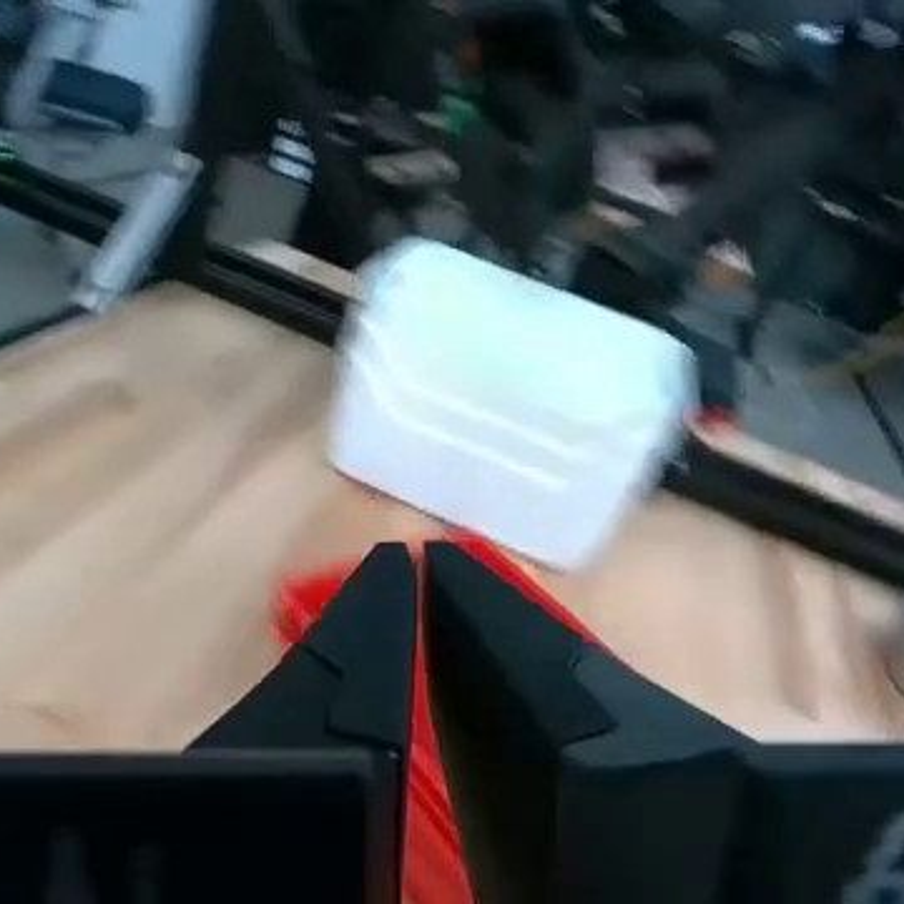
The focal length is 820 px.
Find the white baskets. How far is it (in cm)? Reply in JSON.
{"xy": [508, 430], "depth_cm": 45.3}
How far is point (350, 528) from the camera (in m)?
0.47
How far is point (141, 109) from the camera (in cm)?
240.6
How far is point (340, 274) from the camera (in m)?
0.81
